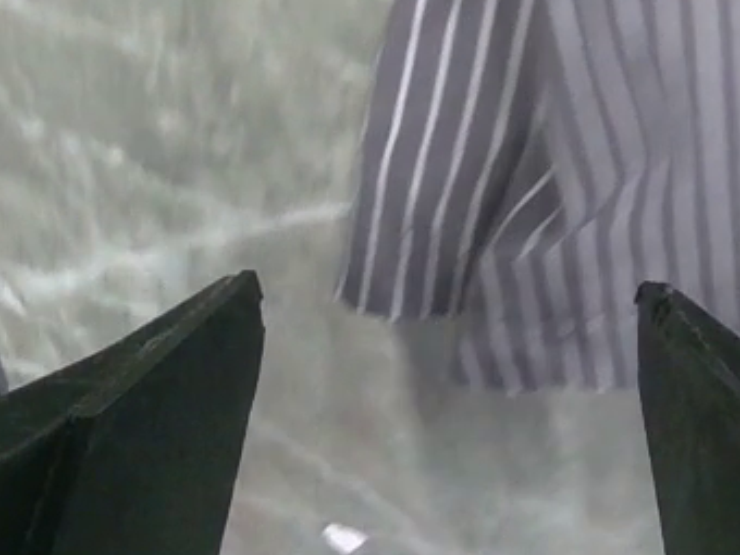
> what is distance of point 321,408 to the camera
Answer in centimeters.
21.8
> What's the depth of point 286,131 in this frame in centimeters?
18.3
> I want to know how far point 693,501 is from the camera. Answer in centimeters.
10.6
> Going by depth from the camera, is point 277,479 the nearer one relative to point 630,247?
no
> What's the length of the vector from point 321,408 to point 630,247 in centimeters?
7.9
> Estimate the distance from the camera to point 199,9. Answer in centimeters.
17.3
> Has point 704,281 got more than 32 cm of space between it and the camera?
no
